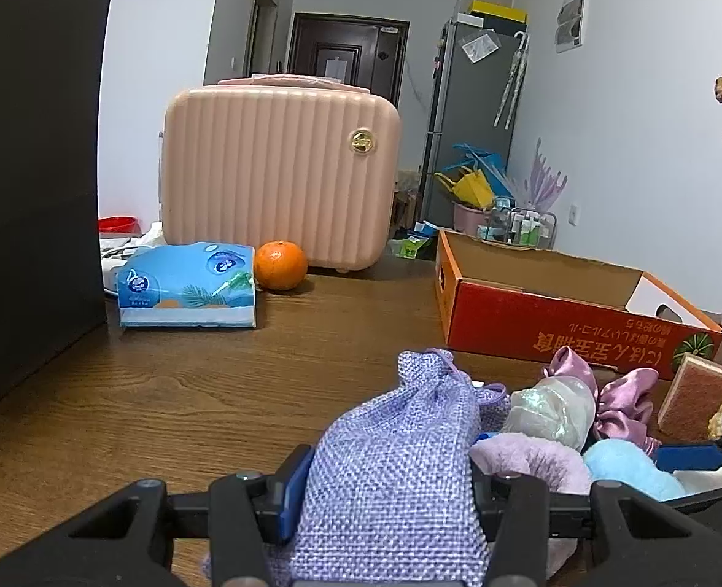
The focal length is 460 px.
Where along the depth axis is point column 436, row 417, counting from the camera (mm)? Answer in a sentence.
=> The range from the camera to point column 436, row 417 is 129 mm.
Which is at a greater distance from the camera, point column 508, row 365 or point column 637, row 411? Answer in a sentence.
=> Looking at point column 508, row 365 and point column 637, row 411, the one further back is point column 508, row 365.
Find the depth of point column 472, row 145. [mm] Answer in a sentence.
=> Point column 472, row 145 has a depth from the camera of 3024 mm.
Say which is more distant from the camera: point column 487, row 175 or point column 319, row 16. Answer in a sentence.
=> Between point column 487, row 175 and point column 319, row 16, the greater distance from the camera belongs to point column 319, row 16.
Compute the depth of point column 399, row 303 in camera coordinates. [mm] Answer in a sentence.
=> Measured from the camera, point column 399, row 303 is 543 mm away.
